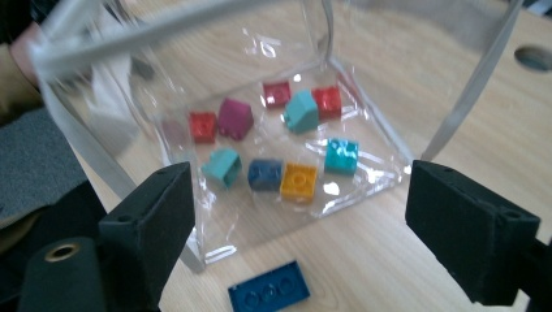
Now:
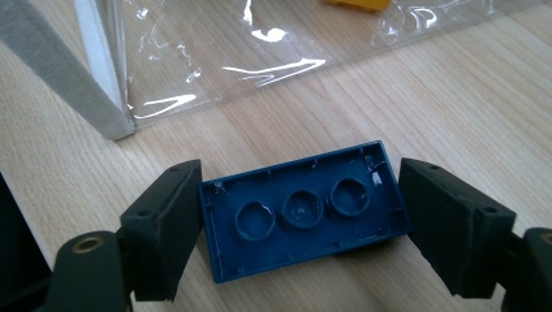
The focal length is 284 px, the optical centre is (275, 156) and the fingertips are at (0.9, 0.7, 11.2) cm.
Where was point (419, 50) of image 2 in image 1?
[329, 219]
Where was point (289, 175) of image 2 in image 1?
[262, 279]
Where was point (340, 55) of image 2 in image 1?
[292, 224]
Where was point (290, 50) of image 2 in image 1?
[270, 223]
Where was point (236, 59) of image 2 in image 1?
[246, 229]
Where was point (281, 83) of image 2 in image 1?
[267, 241]
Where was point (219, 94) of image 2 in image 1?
[240, 246]
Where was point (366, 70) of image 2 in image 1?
[304, 231]
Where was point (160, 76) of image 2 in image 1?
[213, 239]
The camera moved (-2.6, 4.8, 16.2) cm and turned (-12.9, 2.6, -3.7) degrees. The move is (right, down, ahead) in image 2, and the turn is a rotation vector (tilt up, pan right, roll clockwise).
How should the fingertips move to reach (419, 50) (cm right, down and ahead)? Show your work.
Match in image 1: (329, 219)
Lens distortion: small
Corrected for the turn = (329, 219) rotated by (12.9, -2.6, 3.7) degrees = (313, 157)
Parallax in y = 157 − 50 = 107 px
Pixels from centre = 157 − 156 = 1 px
Depth = (focal length × move down − pixels from centre × move ahead) / parallax = (284 × 4.8 − 1 × 16.2) / 107 = (1363.2 − 16.2) / 107 = 1347 / 107 = 12.6 cm
Right of the camera = (x − centre x) × depth / focal length = (419 − 275) × 12.6 / 284 = 6.4 cm
Down from the camera = (y − centre y) × depth / focal length = (50 − 156) × 12.6 / 284 = -4.7 cm
From the fingertips = (right, down, depth) − fingertips = (6.4, -4.7, 12.6) − (0.9, 0.7, 11.2) = (5.5, -5.4, 1.4) cm
Between the fingers? no
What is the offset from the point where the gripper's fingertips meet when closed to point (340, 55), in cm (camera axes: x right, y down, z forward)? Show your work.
Match in image 1: (292, 224)
Lens distortion: small
Corrected for the turn = (292, 224) rotated by (12.9, -2.6, 3.7) degrees = (276, 159)
Parallax in y = 159 − 55 = 104 px
Pixels from centre = 159 − 156 = 3 px
Depth = (focal length × move down − pixels from centre × move ahead) / parallax = (284 × 4.8 − 3 × 16.2) / 104 = (1363.2 − 48.6) / 104 = 1314.6 / 104 = 12.6 cm
Right of the camera = (x − centre x) × depth / focal length = (340 − 275) × 12.6 / 284 = 2.9 cm
Down from the camera = (y − centre y) × depth / focal length = (55 − 156) × 12.6 / 284 = -4.5 cm
From the fingertips = (right, down, depth) − fingertips = (2.9, -4.5, 12.6) − (0.9, 0.7, 11.2) = (2.0, -5.2, 1.4) cm
Between the fingers? no
